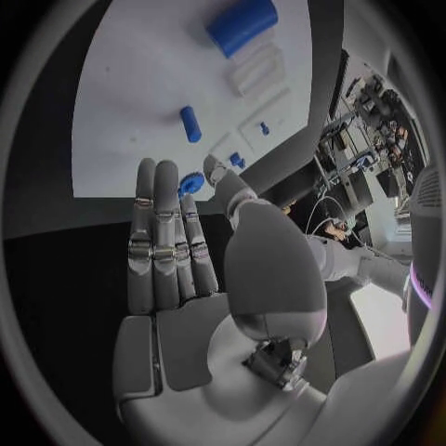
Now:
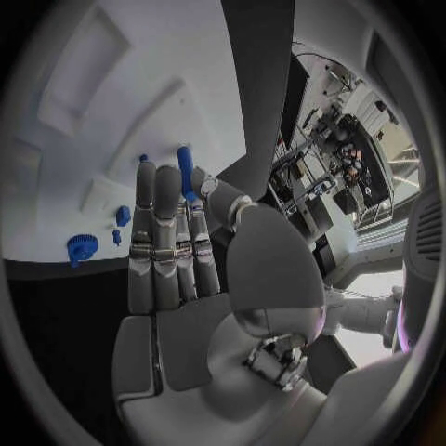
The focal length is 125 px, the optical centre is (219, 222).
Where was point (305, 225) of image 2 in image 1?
[346, 197]
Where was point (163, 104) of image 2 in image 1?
[278, 97]
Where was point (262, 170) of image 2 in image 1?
[314, 139]
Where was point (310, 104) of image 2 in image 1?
[353, 73]
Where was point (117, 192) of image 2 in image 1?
[235, 142]
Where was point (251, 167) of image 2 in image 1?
[307, 136]
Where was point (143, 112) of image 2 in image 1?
[269, 99]
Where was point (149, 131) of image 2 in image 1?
[267, 109]
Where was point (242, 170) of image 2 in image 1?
[301, 137]
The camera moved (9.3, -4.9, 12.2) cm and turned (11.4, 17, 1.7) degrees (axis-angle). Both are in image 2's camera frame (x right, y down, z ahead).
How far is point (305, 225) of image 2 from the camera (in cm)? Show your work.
Match in image 1: (346, 197)
Lens distortion: too large to triangulate
Estimated depth ~ 101.3 cm
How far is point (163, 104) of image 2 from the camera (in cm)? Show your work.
Match in image 1: (278, 97)
Lens distortion: too large to triangulate
Estimated depth ~ 9.0 cm
